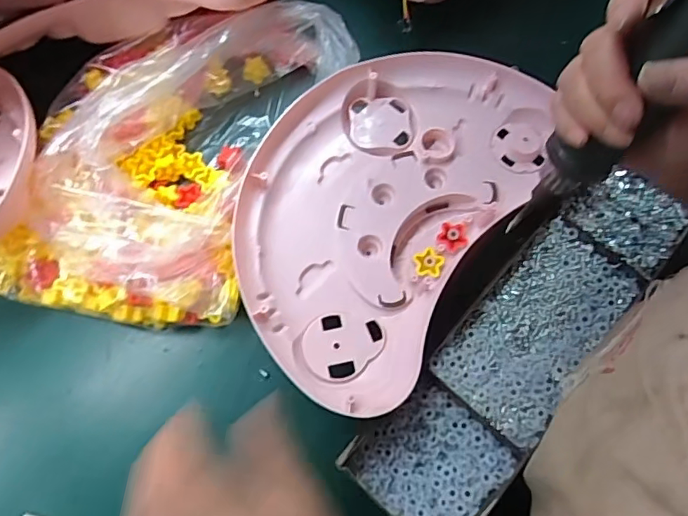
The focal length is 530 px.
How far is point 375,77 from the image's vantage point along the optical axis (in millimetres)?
484

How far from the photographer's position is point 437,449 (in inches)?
16.51

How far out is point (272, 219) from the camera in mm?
448

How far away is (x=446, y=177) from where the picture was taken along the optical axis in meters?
0.476

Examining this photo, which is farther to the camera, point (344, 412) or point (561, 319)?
point (561, 319)

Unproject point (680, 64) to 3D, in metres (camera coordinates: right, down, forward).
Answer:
(0.161, -0.093, 0.254)

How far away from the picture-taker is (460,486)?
40.2 centimetres

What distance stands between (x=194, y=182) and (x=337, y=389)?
234mm

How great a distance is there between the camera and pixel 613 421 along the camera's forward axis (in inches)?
10.25

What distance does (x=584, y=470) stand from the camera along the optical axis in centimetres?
26.4

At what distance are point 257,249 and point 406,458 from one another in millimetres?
203

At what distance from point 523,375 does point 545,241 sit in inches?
4.72

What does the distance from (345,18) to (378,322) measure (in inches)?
11.40

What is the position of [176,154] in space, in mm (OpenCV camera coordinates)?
(-156, -97, 497)

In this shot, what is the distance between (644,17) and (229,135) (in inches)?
14.74

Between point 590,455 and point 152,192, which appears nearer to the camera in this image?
point 590,455

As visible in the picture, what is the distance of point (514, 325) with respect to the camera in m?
0.437

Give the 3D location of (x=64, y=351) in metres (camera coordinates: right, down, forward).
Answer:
(-0.234, 0.078, 0.448)

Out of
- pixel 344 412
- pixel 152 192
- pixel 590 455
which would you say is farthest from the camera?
pixel 152 192

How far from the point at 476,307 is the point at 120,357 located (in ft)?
0.988

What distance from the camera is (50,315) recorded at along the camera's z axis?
0.450 meters

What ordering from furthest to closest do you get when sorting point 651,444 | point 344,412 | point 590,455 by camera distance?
1. point 344,412
2. point 590,455
3. point 651,444
